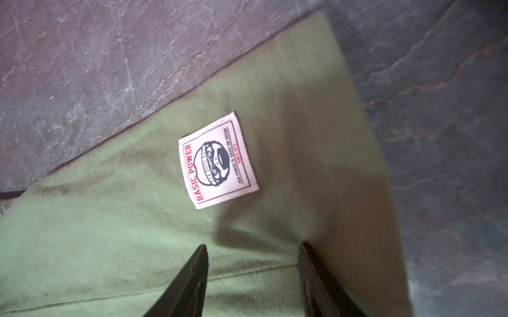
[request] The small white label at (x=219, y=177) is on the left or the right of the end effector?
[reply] left
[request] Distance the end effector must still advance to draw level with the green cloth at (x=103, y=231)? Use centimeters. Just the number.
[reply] 3.9
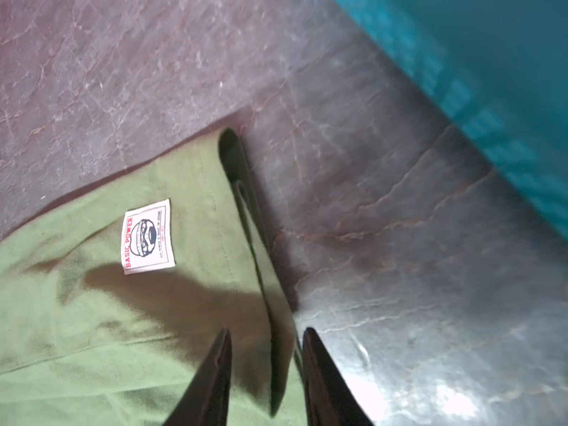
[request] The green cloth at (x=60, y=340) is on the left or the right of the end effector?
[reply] left
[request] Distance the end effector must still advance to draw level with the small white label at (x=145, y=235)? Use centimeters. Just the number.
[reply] 6.9
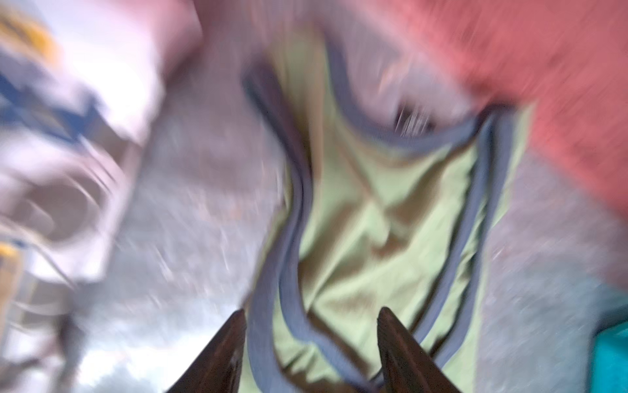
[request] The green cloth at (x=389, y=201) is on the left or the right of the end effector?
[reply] right
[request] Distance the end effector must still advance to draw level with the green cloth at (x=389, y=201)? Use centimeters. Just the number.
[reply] 10.2
